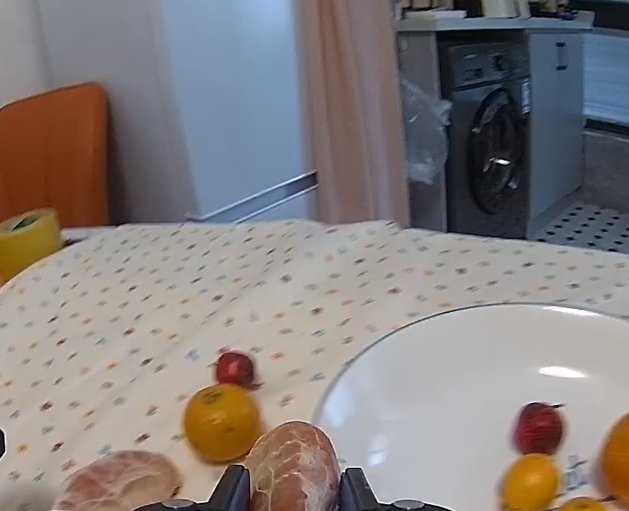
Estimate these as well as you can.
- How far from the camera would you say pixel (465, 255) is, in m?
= 0.454
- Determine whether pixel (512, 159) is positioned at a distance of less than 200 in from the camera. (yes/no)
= yes
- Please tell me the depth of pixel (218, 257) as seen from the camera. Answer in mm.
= 504
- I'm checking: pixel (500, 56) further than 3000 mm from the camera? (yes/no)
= no
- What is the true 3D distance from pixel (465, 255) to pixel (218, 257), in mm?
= 216
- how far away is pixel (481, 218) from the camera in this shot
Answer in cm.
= 185.3
